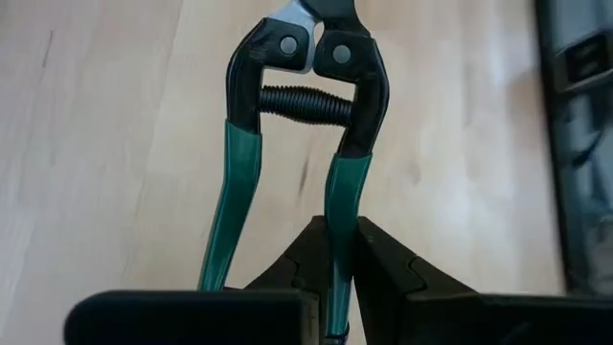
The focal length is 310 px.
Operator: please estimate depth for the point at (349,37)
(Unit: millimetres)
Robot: The depth of the point at (349,37) is 89 mm.
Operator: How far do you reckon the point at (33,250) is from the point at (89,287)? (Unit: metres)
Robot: The straight-line distance between the point at (33,250) and the point at (89,287) is 0.035 m.
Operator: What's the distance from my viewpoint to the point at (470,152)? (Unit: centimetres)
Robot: The distance from the camera to the point at (470,152) is 26.5 cm.
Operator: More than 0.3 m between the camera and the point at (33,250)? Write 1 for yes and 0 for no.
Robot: 0
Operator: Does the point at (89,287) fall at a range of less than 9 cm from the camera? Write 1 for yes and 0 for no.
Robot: 0
